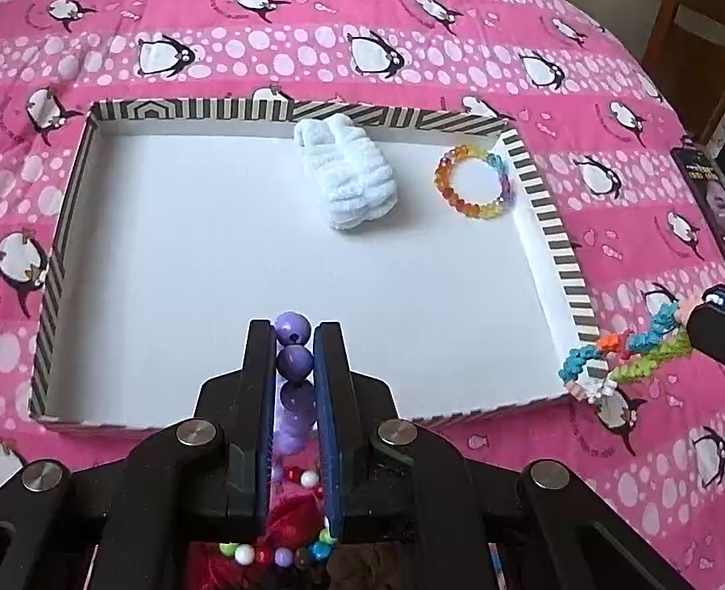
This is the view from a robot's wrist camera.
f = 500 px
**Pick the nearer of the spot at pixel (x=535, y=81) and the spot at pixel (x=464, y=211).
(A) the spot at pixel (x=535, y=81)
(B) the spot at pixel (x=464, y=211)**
(B)

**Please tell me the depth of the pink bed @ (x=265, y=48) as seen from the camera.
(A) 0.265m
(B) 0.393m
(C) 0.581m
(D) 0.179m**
(B)

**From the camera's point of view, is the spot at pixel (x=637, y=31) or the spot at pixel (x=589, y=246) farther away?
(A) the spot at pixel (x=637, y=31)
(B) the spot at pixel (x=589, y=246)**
(A)

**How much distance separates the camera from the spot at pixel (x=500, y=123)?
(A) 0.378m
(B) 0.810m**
(A)

